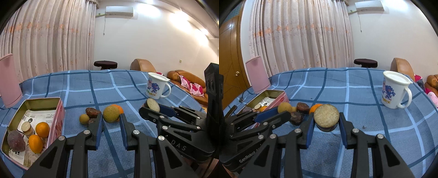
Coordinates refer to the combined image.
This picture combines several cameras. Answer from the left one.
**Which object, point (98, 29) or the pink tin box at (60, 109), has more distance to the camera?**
point (98, 29)

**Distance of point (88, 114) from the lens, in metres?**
Point (88, 114) sits about 0.195 metres away.

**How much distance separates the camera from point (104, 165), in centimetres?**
Depth: 10.9 centimetres.

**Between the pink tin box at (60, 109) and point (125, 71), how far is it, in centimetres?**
Around 37.2 centimetres, point to point.

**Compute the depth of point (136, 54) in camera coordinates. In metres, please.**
I'd estimate 2.174 metres.

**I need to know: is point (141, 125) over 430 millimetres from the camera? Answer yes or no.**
no

